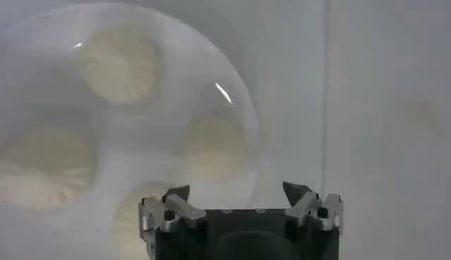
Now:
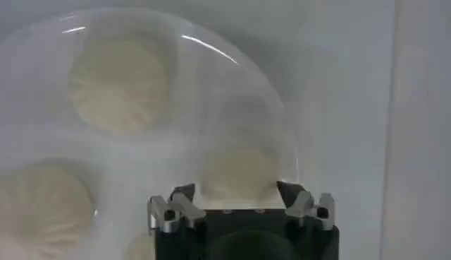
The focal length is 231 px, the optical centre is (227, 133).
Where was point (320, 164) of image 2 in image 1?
[276, 138]
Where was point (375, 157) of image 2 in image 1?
[317, 135]
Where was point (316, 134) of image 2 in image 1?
[273, 115]
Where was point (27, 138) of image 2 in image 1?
[39, 105]
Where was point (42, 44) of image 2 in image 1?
[58, 28]
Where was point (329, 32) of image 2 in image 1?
[281, 38]
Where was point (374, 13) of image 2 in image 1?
[313, 27]
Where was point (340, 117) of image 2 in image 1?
[290, 103]
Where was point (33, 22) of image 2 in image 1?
[46, 10]
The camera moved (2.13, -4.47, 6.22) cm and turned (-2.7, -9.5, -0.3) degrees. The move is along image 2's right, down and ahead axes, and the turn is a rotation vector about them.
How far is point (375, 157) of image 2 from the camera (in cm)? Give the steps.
In image 1: (317, 135)
Lens distortion: small
Without the rotation = (317, 135) rotated by (2.7, 9.5, 0.3) degrees = (365, 124)
Disparity in y = 124 - 157 = -33 px
Pixels from centre = 124 - 133 = -9 px
Depth = (focal length * move down - pixels from centre * move ahead) / disparity = (231 * (-4.47) - (-9) * 6.22) / (-33) = (-1032.57 - (-55.98)) / (-33) = -976.59 / (-33) = 29.6 cm
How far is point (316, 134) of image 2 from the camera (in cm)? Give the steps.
In image 1: (273, 115)
Lens distortion: small
Without the rotation = (273, 115) rotated by (2.7, 9.5, 0.3) degrees = (315, 103)
Disparity in y = 103 - 134 = -31 px
Pixels from centre = 103 - 133 = -30 px
Depth = (focal length * move down - pixels from centre * move ahead) / disparity = (231 * (-4.47) - (-30) * 6.22) / (-31) = (-1032.57 - (-186.6)) / (-31) = -845.97 / (-31) = 27.3 cm
